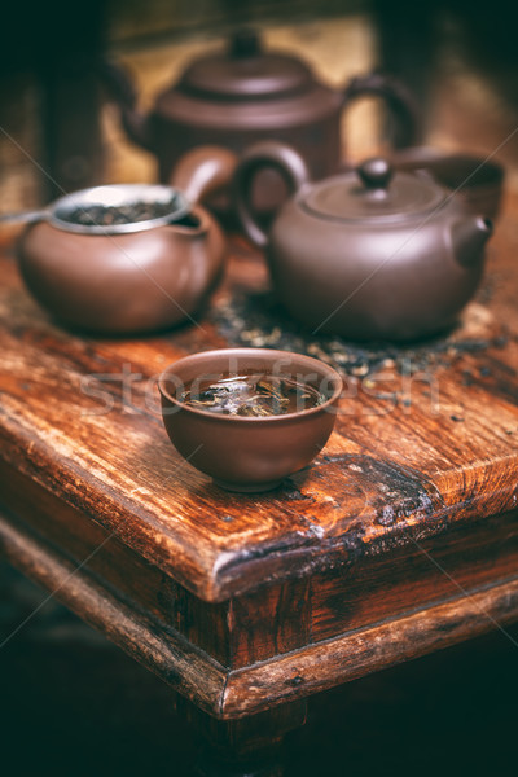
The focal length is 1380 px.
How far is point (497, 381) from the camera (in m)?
0.608
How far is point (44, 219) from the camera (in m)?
0.648
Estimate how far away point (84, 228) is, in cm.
63.3
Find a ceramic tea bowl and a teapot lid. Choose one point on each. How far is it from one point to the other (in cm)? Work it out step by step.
Ceramic tea bowl: at (249, 435), depth ≈ 49.7 cm
Teapot lid: at (373, 194), depth ≈ 63.2 cm
Offset across the image ≈ 12.0 cm
Depth offset = 63.2 − 49.7 = 13.5 cm
Distance = √(offset across the image² + depth offset²) = √(12.0² + 13.5²) = 18.1 cm
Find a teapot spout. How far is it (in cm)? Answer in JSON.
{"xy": [470, 238], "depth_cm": 61.4}
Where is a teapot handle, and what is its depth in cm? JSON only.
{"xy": [250, 171], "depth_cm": 67.9}
